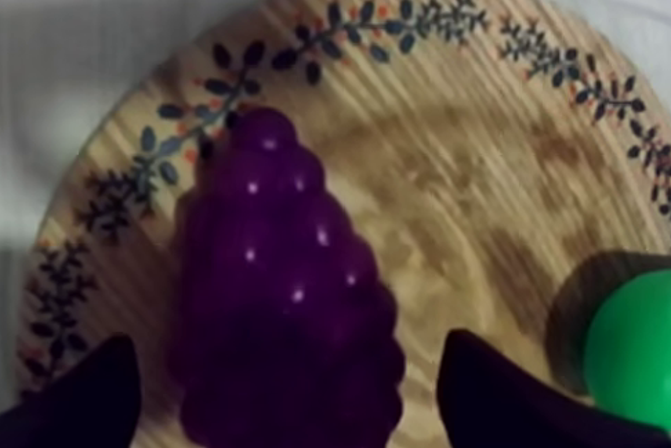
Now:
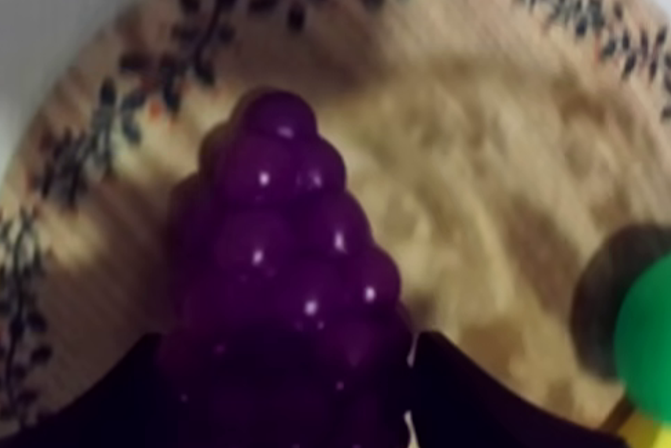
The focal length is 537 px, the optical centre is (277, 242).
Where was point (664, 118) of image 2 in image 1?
[631, 157]
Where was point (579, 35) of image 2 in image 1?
[555, 86]
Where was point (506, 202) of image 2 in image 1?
[488, 235]
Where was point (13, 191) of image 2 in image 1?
[58, 224]
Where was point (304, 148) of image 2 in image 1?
moved
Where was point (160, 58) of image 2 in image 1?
[195, 110]
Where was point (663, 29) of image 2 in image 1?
[631, 79]
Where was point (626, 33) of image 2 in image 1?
[597, 84]
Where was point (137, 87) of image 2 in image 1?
[174, 135]
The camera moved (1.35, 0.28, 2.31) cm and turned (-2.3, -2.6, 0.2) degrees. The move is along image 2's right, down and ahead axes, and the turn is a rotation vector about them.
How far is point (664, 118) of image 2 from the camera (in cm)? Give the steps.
In image 1: (631, 157)
Lens distortion: too large to triangulate
Estimated depth ≈ 16.2 cm
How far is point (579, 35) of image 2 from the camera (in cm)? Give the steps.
In image 1: (555, 86)
Lens distortion: too large to triangulate
Estimated depth ≈ 15.1 cm
